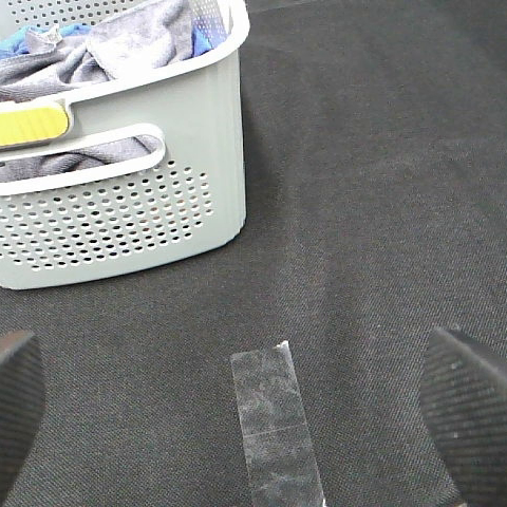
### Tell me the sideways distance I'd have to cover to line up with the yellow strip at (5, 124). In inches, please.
left by 4.9

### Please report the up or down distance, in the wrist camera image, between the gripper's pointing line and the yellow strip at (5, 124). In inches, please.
up by 0.9

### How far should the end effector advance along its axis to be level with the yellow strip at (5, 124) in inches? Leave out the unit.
7.8

